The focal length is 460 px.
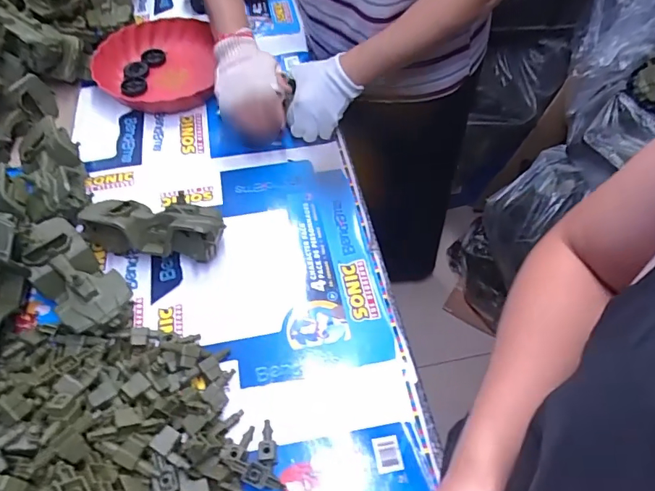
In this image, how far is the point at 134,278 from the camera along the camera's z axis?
623mm

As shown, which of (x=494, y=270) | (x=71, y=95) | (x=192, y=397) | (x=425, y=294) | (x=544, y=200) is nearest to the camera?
(x=192, y=397)

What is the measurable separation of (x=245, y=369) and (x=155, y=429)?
0.12m

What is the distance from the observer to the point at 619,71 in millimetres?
1131

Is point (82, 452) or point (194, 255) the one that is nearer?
point (82, 452)

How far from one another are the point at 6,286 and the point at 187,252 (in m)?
0.20

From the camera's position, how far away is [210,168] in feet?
2.40

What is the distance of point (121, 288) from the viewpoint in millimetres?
536

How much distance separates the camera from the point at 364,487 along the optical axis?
477 millimetres

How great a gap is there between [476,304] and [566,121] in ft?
1.81

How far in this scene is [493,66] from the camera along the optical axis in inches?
48.23

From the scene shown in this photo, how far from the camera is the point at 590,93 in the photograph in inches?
45.83

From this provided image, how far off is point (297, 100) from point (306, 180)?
122 mm

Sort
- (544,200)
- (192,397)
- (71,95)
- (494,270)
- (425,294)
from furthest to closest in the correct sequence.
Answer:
(425,294)
(494,270)
(544,200)
(71,95)
(192,397)

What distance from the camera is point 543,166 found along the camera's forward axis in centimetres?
104.9

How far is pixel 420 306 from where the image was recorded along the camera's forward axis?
4.632 ft

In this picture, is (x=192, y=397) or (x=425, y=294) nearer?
(x=192, y=397)

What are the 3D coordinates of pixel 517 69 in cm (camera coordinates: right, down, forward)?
(51.0, -47.1, 124.4)

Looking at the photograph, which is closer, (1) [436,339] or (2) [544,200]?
(2) [544,200]

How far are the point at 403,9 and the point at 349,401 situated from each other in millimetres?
524

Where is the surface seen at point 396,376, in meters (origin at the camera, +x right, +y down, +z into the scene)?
(0.081, 0.153, 0.540)

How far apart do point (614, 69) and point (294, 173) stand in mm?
886

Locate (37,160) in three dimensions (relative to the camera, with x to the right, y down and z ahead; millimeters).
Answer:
(-415, -122, 676)
